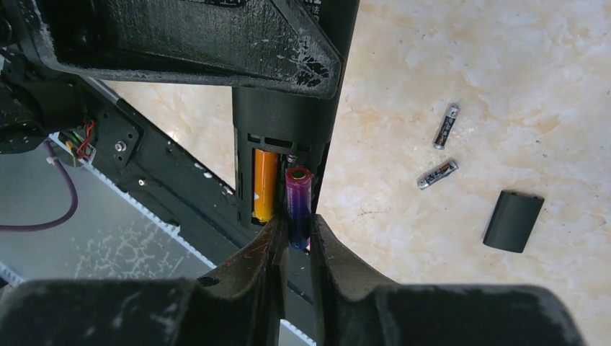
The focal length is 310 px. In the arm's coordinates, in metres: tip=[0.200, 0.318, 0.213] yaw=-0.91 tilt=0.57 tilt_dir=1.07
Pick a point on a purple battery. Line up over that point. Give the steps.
Purple battery: at (299, 191)
Going straight down, the gripper lands at: (346, 131)
Gap right in the image: about 0.006 m, after correcting for the viewing angle (in raw pixels, the point is left of the landing spot)
Gap up in the image: about 0.022 m, after correcting for the viewing angle (in raw pixels, the point is below the landing spot)
Image right, in the arm's axes = (cos(yaw), sin(yaw)) = (cos(-0.91), sin(-0.91)) = (0.614, -0.790)
Image up, in the arm's axes = (-sin(yaw), cos(yaw)) = (0.790, 0.614)
Move = gap right * image right + gap up * image up = 0.006 * (0.614, -0.790) + 0.022 * (0.790, 0.614) = (0.021, 0.009) m
New position = tip + move = (0.200, 0.318) + (0.021, 0.009) = (0.221, 0.327) m
Length of the move = sqrt(0.021^2 + 0.009^2) = 0.023 m
Already lined up (within 0.02 m)? 0.023 >= 0.02, so no
